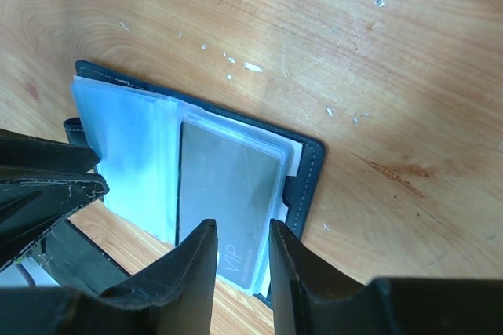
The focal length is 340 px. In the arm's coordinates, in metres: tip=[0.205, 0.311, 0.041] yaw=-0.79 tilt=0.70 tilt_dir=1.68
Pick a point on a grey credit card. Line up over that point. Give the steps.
Grey credit card: pixel (227, 170)
Where the gripper would land: (255, 205)
Error right in the image ≈ -0.016 m
Error up in the image ≈ 0.015 m
Image right, in the arm's axes = (cos(yaw), sin(yaw)) = (cos(-0.79), sin(-0.79)) = (0.704, -0.710)
Image up, in the arm's axes = (-sin(yaw), cos(yaw)) = (0.710, 0.704)
Move = error right * image right + error up * image up = -0.016 * (0.704, -0.710) + 0.015 * (0.710, 0.704) = (-0.001, 0.022) m
Target = tip + move = (0.205, 0.311) + (-0.001, 0.022) = (0.204, 0.333) m
Length of the move = sqrt((-0.001)^2 + 0.022^2) = 0.022 m
Lined up before moving (within 0.02 m)? 0.022 >= 0.02, so no
